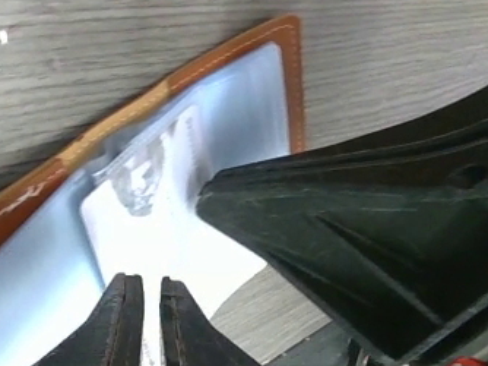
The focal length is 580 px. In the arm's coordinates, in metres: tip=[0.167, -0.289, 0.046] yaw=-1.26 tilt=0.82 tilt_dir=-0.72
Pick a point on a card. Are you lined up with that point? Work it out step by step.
Card: at (164, 204)
Going straight down, the gripper lands at: (89, 251)
Offset right in the picture ≈ 0.028 m
Offset up in the picture ≈ 0.006 m
Picture right, in the arm's axes = (cos(yaw), sin(yaw)) = (cos(-1.26), sin(-1.26)) = (0.306, -0.952)
Picture up, in the arm's axes = (-sin(yaw), cos(yaw)) = (0.952, 0.306)
Move = offset right × picture right + offset up × picture up = 0.028 × (0.306, -0.952) + 0.006 × (0.952, 0.306) = (0.014, -0.025) m
Target = tip + move = (0.167, -0.289) + (0.014, -0.025) = (0.181, -0.314) m
Distance to move = √(0.014² + (-0.025)²) = 0.029 m
Lined up (within 0.02 m)? 0.029 ≥ 0.02, so no
